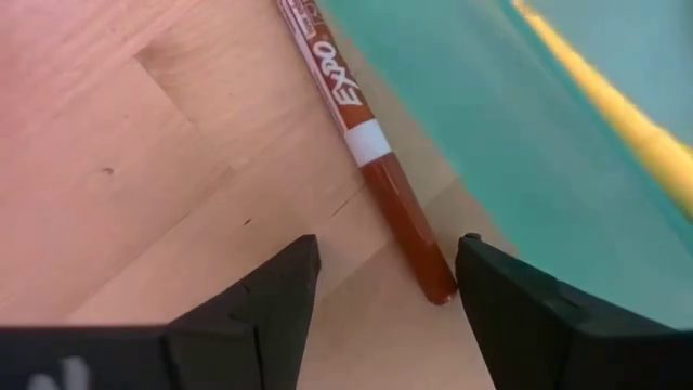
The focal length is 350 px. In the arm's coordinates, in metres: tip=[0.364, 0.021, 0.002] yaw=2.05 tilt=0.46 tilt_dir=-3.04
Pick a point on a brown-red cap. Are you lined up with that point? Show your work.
Brown-red cap: at (374, 166)
Spot straight below the gripper: (379, 252)
Offset right in the picture: about -0.004 m
Offset up in the picture: about 0.025 m
Picture right, in the arm's axes = (cos(yaw), sin(yaw)) = (cos(2.05), sin(2.05)) = (-0.461, 0.887)
Picture up, in the arm's axes = (-sin(yaw), cos(yaw)) = (-0.887, -0.461)
Move = offset right * picture right + offset up * picture up = -0.004 * (-0.461, 0.887) + 0.025 * (-0.887, -0.461) = (-0.020, -0.015) m
Target = tip + move = (0.364, 0.021) + (-0.020, -0.015) = (0.344, 0.006) m
Distance to move = sqrt((-0.020)^2 + (-0.015)^2) = 0.025 m
Lined up (within 0.02 m)? 0.025 >= 0.02, so no
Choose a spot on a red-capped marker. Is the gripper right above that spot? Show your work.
Red-capped marker: at (363, 141)
Spot straight below the gripper: (379, 252)
Offset right in the picture: about -0.007 m
Offset up in the picture: about 0.032 m
Picture right, in the arm's axes = (cos(yaw), sin(yaw)) = (cos(2.05), sin(2.05)) = (-0.461, 0.887)
Picture up, in the arm's axes = (-sin(yaw), cos(yaw)) = (-0.887, -0.461)
Move = offset right * picture right + offset up * picture up = -0.007 * (-0.461, 0.887) + 0.032 * (-0.887, -0.461) = (-0.025, -0.021) m
Target = tip + move = (0.364, 0.021) + (-0.025, -0.021) = (0.339, 0.000) m
Distance to move = sqrt((-0.025)^2 + (-0.021)^2) = 0.033 m
Lined up (within 0.02 m)? 0.033 >= 0.02, so no
